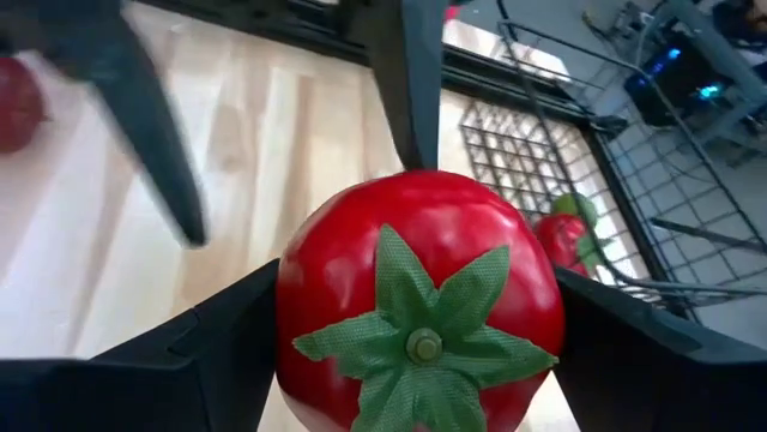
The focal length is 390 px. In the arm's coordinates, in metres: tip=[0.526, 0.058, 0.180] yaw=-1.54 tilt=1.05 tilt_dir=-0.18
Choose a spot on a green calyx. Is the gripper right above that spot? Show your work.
Green calyx: pixel (422, 349)
Spot straight below the gripper: (420, 280)
Gap right in the image ≈ -0.012 m
Gap up in the image ≈ -0.029 m
Image right, in the arm's axes = (cos(yaw), sin(yaw)) = (cos(-1.54), sin(-1.54)) = (0.031, -1.000)
Image up, in the arm's axes = (-sin(yaw), cos(yaw)) = (1.000, 0.031)
Move = gap right × image right + gap up × image up = -0.012 × (0.031, -1.000) + (-0.029) × (1.000, 0.031) = (-0.029, 0.011) m
New position = tip + move = (0.526, 0.058) + (-0.029, 0.011) = (0.497, 0.069) m
Distance to move = √((-0.029)² + 0.011²) = 0.031 m
Lined up (within 0.02 m)? 0.031 ≥ 0.02, so no
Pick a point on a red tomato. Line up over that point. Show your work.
Red tomato: pixel (451, 217)
Spot straight below the gripper: (420, 280)
Gap right in the image ≈ -0.009 m (measured parallel to the ground, though from here the point appears right of the landing spot)
Gap up in the image ≈ -0.006 m (measured parallel to the ground, though from here the point appears above the landing spot)
Image right, in the arm's axes = (cos(yaw), sin(yaw)) = (cos(-1.54), sin(-1.54)) = (0.031, -1.000)
Image up, in the arm's axes = (-sin(yaw), cos(yaw)) = (1.000, 0.031)
Move = gap right × image right + gap up × image up = -0.009 × (0.031, -1.000) + (-0.006) × (1.000, 0.031) = (-0.006, 0.009) m
New position = tip + move = (0.526, 0.058) + (-0.006, 0.009) = (0.520, 0.067) m
Distance to move = √((-0.006)² + 0.009²) = 0.011 m
Lined up before moving (within 0.02 m)? 0.011 < 0.02, so yes
